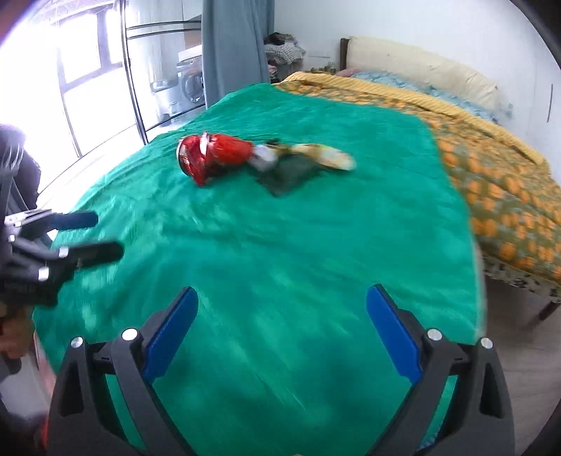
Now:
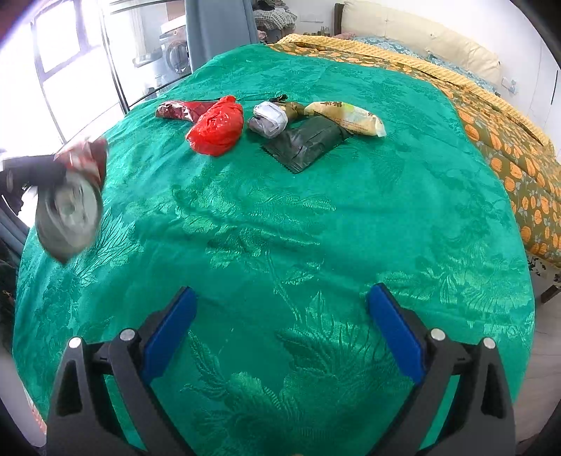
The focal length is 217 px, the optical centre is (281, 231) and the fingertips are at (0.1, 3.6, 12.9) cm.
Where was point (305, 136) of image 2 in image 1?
[289, 170]
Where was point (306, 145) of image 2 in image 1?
[288, 177]
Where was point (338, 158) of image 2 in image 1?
[312, 186]
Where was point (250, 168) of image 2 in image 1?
[246, 194]
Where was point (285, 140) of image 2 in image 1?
[273, 174]
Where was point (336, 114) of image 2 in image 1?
[314, 153]
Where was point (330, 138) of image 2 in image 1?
[307, 172]
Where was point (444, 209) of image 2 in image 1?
[393, 224]
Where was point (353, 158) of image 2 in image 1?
[324, 186]
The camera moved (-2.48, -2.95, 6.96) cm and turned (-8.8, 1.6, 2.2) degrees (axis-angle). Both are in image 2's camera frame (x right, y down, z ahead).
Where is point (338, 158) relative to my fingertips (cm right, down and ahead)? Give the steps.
Same point in image 1: (312, 186)
Lens distortion: too large to triangulate
Depth by eye ≈ 18.5 cm
Right of the camera ≈ 5.2 cm
Down from the camera ≈ -6.7 cm
From the fingertips = (right, down, depth) - fingertips = (5.2, -6.7, 18.5) - (0.1, 3.6, 12.9) = (5.1, -10.3, 5.6) cm
Would the fingertips close on that exact spot? no
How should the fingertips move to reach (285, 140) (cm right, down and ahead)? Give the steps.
Same point in image 1: (273, 174)
Lens distortion: small
Corrected for the turn = (273, 174) rotated by (8.8, -1.6, -2.2) degrees = (263, 137)
Parallax in x = 263 - 285 = -22 px
Pixels from centre = 263 - 281 = -18 px
Depth = (focal length * move right - pixels from centre * move ahead) / parallax = (217 * (-2.48) - (-18) * 6.96) / (-22) = (-538.16 - (-125.28)) / (-22) = -412.88 / (-22) = 18.8 cm
Right of the camera ≈ 0.4 cm
Down from the camera ≈ -8.4 cm
From the fingertips = (right, down, depth) - fingertips = (0.4, -8.4, 18.8) - (0.1, 3.6, 12.9) = (0.3, -12.0, 5.9) cm
Would the fingertips close on that exact spot? no
